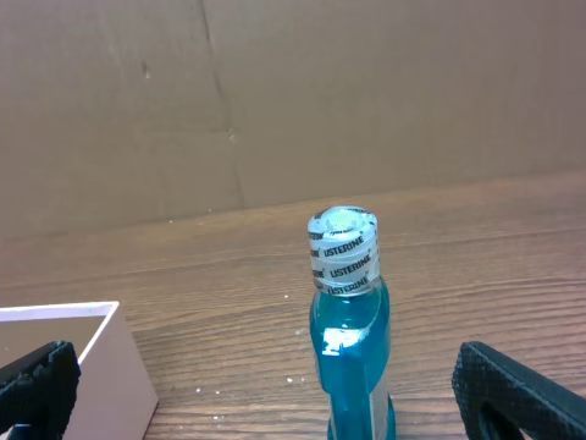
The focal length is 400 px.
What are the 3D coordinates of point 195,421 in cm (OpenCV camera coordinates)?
(-7.5, 15.5, 29.9)

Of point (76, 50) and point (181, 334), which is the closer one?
point (181, 334)

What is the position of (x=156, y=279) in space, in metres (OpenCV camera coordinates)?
(-0.172, 0.075, 0.489)

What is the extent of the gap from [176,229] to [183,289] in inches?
6.86

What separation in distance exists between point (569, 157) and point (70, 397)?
699 millimetres

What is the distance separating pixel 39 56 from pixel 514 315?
0.658m

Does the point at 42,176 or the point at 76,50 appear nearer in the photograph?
the point at 76,50

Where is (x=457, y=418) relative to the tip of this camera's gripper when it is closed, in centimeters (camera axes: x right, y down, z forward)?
(12.0, 10.1, 18.5)

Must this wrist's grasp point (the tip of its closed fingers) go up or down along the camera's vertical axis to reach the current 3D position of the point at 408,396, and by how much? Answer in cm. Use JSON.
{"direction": "down", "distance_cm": 9.6}

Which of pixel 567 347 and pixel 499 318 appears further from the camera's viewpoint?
pixel 499 318

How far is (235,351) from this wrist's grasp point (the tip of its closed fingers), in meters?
0.284

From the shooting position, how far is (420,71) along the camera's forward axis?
0.548 m

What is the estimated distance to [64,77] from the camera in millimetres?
543

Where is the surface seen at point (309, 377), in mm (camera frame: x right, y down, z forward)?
(13, 128, 325)

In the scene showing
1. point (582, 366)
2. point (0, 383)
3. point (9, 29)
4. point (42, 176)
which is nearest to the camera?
point (0, 383)

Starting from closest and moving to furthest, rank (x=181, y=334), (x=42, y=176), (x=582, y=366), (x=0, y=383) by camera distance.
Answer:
(x=0, y=383), (x=582, y=366), (x=181, y=334), (x=42, y=176)

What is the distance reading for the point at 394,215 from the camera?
553mm

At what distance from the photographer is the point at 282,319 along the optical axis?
0.392 meters

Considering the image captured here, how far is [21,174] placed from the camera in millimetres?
608

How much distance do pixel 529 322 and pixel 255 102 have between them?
41.7 cm

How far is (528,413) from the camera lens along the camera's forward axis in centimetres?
7.2

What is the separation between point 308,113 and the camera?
0.571 metres

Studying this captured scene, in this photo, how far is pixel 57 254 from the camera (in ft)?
1.932

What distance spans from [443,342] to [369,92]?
35.5cm

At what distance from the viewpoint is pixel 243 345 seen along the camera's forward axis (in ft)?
1.201

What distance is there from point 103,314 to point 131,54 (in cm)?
40.4

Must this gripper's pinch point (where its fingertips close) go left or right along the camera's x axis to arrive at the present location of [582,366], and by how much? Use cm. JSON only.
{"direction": "right", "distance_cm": 21.9}
